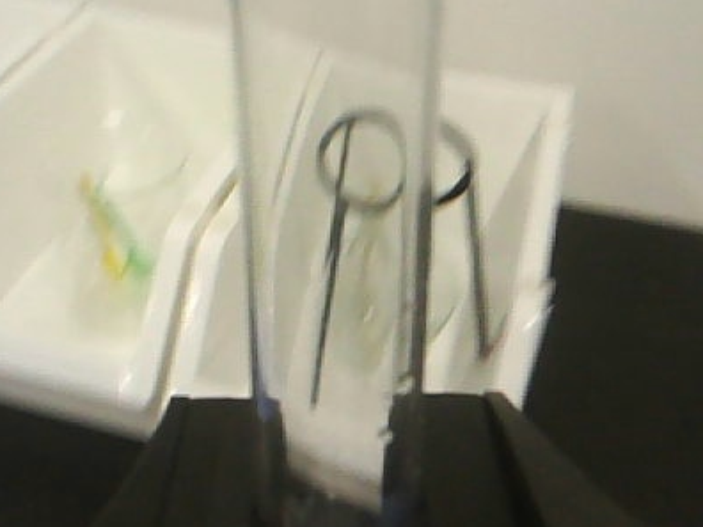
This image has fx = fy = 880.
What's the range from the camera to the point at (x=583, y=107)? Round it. In this image, the depth of the point at (x=583, y=107) is roughly 0.58 m.
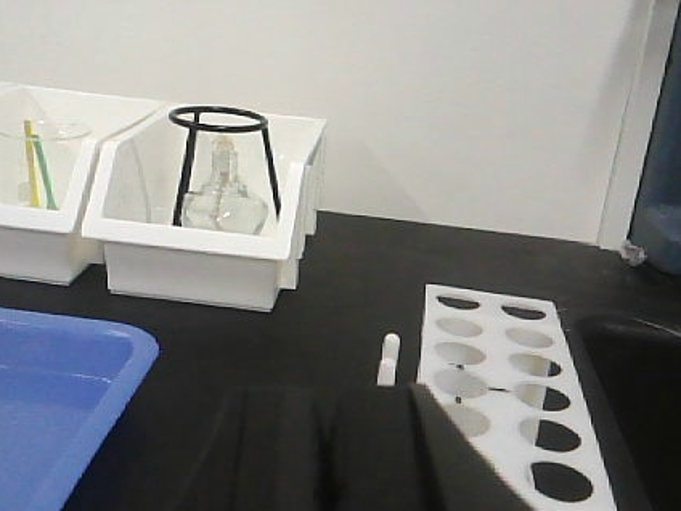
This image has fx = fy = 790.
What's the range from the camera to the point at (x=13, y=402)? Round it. In this image, the depth of the point at (x=13, y=402) is roughly 0.46 m.
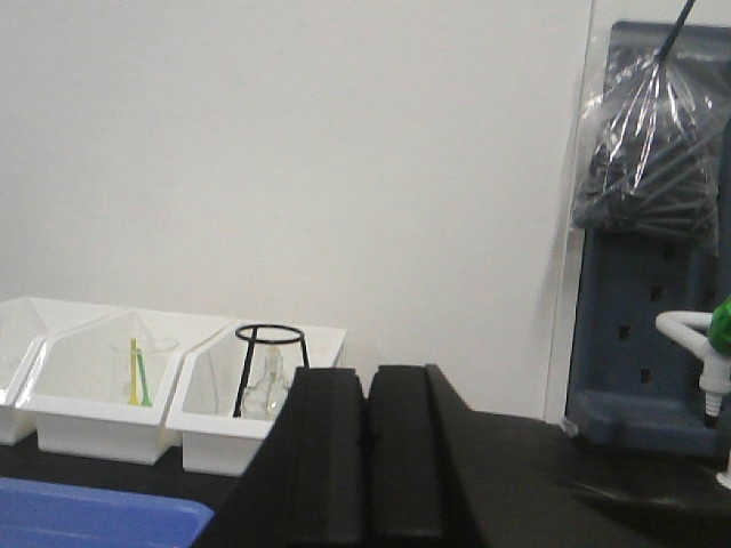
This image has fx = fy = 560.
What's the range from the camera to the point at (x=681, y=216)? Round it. In this image, the depth of the point at (x=681, y=216) is roughly 0.70 m.
